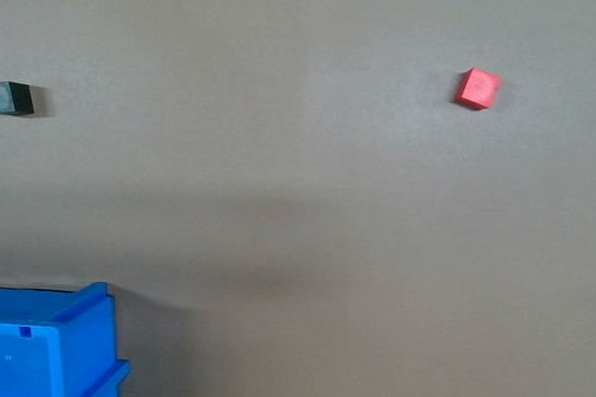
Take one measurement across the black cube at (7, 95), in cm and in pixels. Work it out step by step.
Physical size ≈ 3.7 cm
Endpoints: (7, 81), (7, 114)
Size in the image = 114 - 81 = 33 px
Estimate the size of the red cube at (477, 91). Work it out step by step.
Physical size ≈ 4.0 cm
Endpoints: (471, 106), (485, 72)
Size in the image = √((485 - 471)² + (106 - 72)²) = 37 px
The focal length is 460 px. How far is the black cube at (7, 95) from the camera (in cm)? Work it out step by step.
Distance from the camera = focal length × physical size / size in the image = 460 × 3.7 / 33 = 51.6 cm
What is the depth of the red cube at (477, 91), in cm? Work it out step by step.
Distance from the camera = focal length × physical size / size in the image = 460 × 4.0 / 37 = 49.7 cm
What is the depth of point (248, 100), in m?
0.562
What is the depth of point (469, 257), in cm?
59.2
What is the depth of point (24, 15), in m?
0.552
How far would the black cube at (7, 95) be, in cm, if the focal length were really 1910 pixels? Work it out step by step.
Distance from the camera = focal length × physical size / size in the image = 1910 × 3.7 / 33 = 214.2 cm
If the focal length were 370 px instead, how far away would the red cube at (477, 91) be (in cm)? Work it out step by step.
Distance from the camera = focal length × physical size / size in the image = 370 × 4.0 / 37 = 40.0 cm
